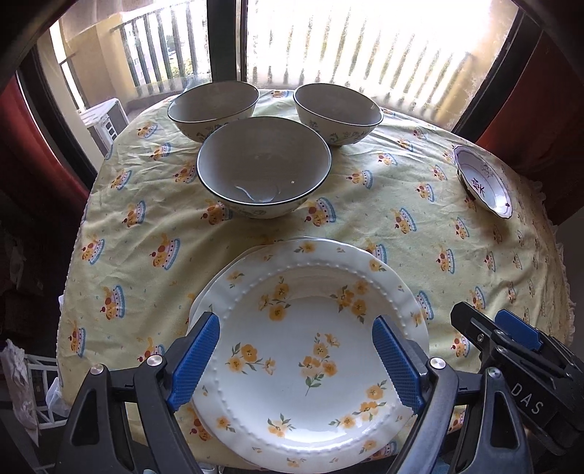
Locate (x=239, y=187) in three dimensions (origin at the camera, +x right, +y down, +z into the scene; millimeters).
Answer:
(-55, -68, 216)

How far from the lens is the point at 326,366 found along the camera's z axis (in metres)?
0.177

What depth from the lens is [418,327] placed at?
17.1 centimetres

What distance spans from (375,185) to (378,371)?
229 mm

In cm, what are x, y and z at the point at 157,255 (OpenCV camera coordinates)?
(-15.1, 0.1, 21.4)

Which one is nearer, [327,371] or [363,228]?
[327,371]

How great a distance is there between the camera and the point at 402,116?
1.266ft

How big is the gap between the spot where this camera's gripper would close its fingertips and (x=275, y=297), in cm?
6.0

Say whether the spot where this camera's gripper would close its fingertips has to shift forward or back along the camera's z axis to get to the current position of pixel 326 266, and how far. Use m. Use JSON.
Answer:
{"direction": "forward", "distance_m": 0.057}

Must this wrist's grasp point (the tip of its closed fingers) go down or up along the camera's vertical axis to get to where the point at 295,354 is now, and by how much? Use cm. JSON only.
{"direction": "down", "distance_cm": 5.2}

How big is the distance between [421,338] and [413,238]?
0.137 meters

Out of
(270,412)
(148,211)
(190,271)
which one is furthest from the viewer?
(148,211)

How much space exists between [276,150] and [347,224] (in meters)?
0.114

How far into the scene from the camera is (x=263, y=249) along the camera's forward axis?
188 millimetres

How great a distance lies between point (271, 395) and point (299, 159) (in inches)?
9.17

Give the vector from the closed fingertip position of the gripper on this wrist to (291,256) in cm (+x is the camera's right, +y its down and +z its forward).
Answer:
(-0.2, -3.4, 5.6)

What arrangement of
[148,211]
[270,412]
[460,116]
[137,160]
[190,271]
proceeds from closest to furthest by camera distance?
1. [270,412]
2. [190,271]
3. [148,211]
4. [137,160]
5. [460,116]

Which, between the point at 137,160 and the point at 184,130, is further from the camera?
the point at 137,160

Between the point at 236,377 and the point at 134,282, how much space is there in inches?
5.95

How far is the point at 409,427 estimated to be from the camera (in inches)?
6.58

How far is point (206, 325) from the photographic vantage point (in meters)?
0.099

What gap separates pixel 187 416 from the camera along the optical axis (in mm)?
155

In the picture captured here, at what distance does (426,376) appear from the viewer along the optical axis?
0.064 metres

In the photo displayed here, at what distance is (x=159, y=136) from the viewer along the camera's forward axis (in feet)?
0.940

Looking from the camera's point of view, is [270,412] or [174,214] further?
[174,214]

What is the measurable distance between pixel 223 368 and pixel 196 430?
0.287ft

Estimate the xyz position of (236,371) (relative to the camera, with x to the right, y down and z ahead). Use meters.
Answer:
(-0.047, 0.096, 0.162)
